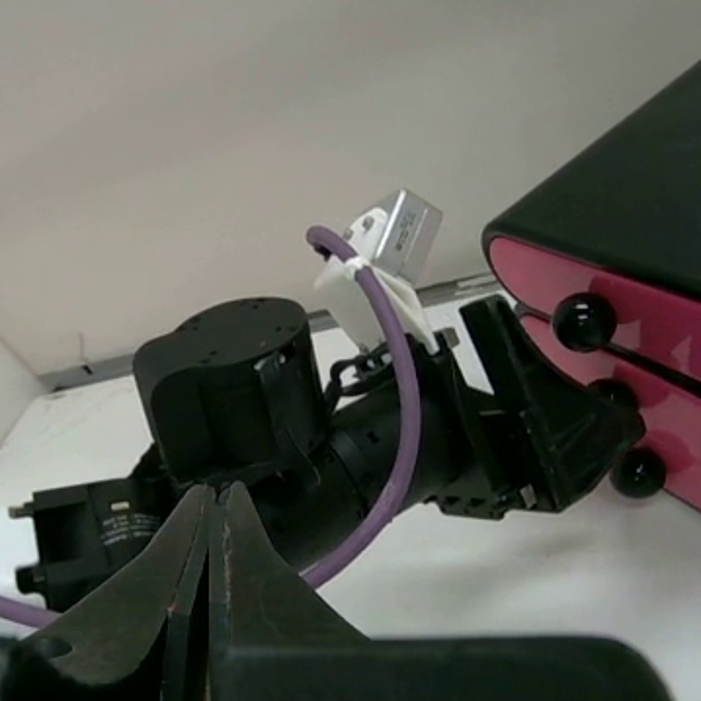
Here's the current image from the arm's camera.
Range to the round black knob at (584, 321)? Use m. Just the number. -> 0.373
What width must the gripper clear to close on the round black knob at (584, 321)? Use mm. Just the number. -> 28
